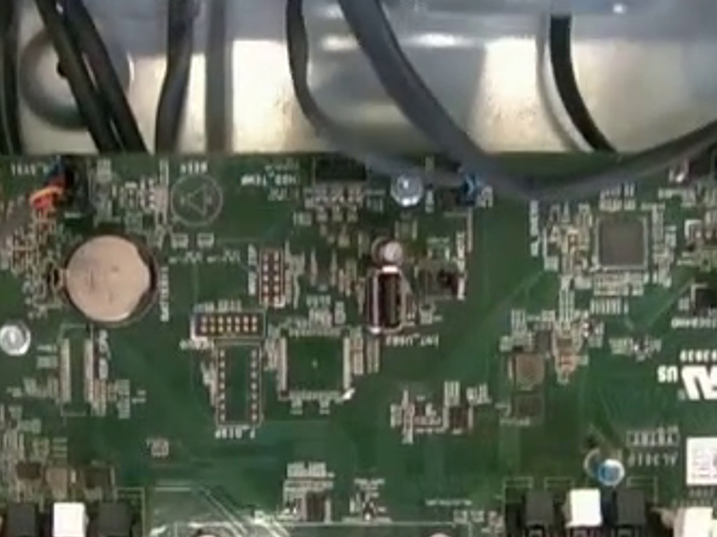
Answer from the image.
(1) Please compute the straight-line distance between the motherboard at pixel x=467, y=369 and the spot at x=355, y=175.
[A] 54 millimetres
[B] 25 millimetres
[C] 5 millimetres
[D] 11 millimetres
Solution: A
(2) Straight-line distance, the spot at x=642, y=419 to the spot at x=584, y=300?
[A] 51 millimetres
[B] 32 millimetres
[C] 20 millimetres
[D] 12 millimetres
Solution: B
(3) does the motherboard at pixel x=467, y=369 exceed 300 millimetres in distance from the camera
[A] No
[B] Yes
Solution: A
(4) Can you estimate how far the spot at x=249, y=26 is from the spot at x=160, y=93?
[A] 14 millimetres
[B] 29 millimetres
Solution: B
